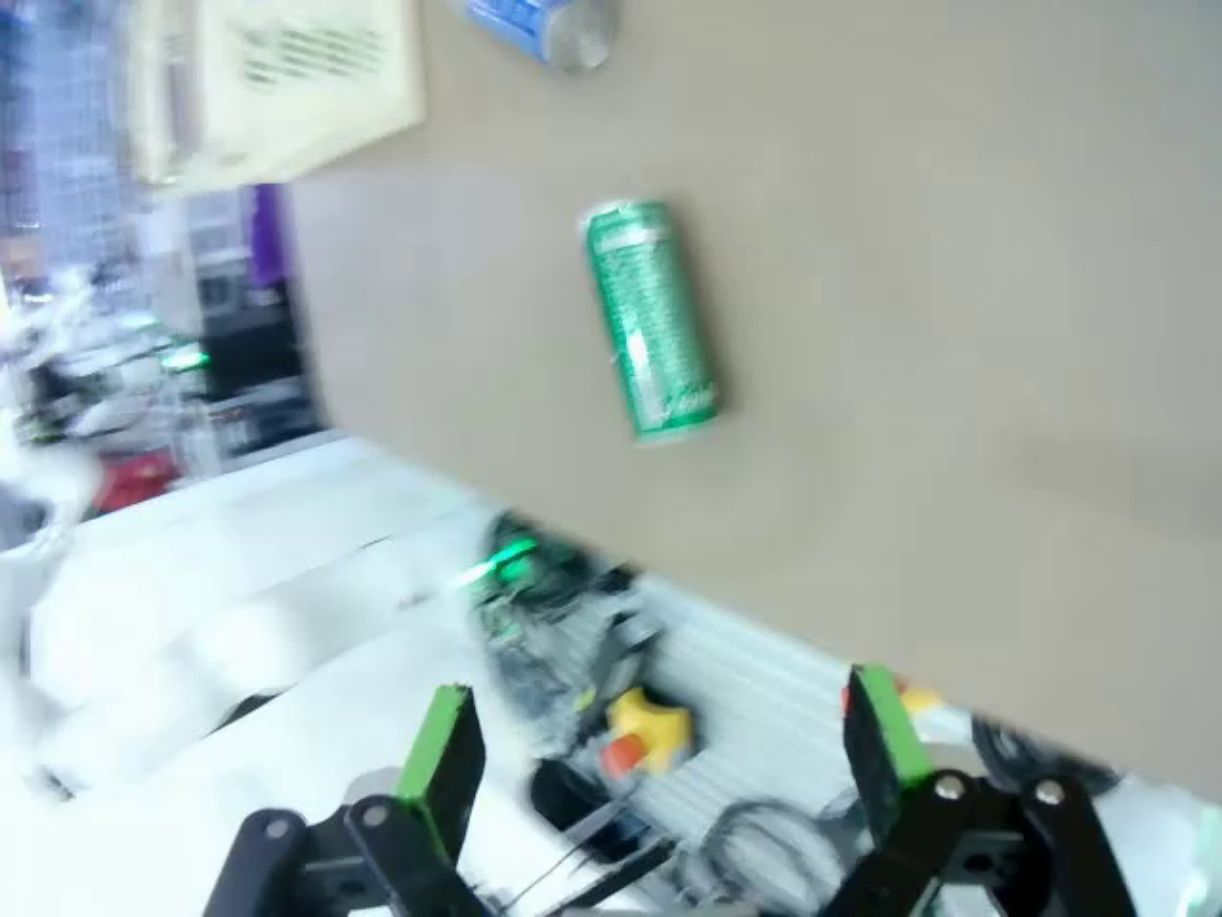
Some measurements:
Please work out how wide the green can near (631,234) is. Approx. 4.9 cm.
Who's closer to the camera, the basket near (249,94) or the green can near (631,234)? The green can.
